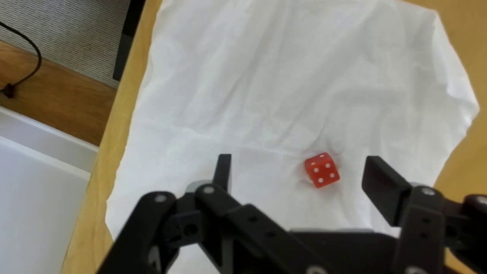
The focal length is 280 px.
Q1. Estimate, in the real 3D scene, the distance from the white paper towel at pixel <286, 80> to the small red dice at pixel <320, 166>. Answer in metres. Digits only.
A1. 0.056

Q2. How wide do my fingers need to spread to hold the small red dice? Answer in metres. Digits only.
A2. 0.017

